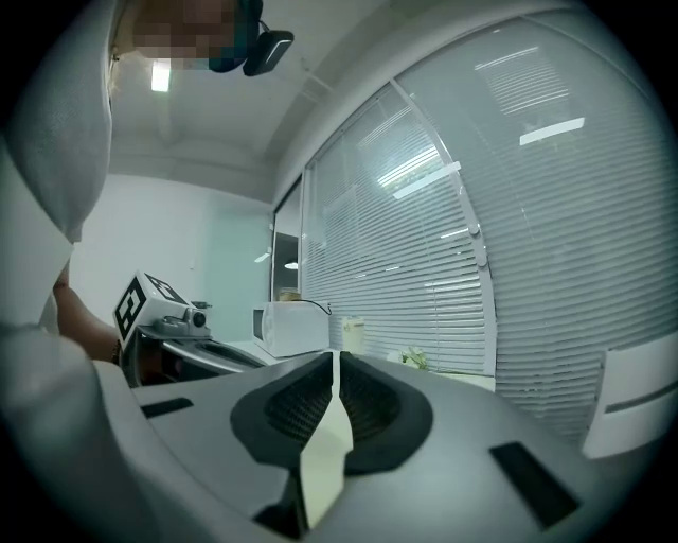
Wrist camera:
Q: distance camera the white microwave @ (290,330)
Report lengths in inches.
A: 26.3 in
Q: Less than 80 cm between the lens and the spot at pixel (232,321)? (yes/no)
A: no
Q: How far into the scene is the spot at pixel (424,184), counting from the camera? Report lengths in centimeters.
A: 54.9 cm
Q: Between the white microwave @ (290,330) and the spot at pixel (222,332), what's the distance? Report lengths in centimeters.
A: 134.7 cm
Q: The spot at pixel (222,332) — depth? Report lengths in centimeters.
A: 143.0 cm
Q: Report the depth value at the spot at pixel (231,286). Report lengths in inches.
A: 63.1 in
